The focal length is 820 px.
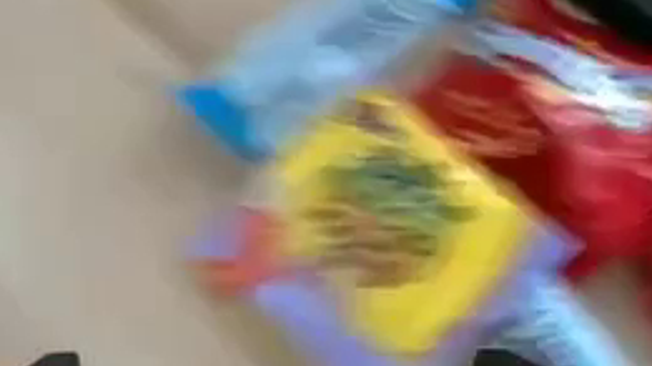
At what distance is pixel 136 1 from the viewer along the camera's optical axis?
265 millimetres

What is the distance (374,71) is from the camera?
0.256 m

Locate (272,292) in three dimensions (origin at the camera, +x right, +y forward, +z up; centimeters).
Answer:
(-1.6, 24.2, -3.3)

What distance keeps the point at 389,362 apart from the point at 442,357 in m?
0.015

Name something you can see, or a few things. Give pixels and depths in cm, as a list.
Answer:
- blue-and-white packet [334,33]: 24.4 cm
- yellow packet [399,224]: 23.7 cm

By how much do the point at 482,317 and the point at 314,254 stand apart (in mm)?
50

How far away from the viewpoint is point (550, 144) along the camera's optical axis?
0.765ft

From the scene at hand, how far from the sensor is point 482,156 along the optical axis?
0.241 metres

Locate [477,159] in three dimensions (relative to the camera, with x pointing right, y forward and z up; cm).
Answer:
(4.2, 24.1, 0.6)

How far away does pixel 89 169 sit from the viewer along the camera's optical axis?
0.251 m

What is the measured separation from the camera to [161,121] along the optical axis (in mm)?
255

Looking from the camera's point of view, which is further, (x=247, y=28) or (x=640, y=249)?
(x=247, y=28)

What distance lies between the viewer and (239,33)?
262 millimetres

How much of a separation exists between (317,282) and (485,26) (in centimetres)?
9.0

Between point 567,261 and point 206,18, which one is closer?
point 567,261

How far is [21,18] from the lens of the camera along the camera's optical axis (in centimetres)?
26.3

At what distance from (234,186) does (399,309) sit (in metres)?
0.062
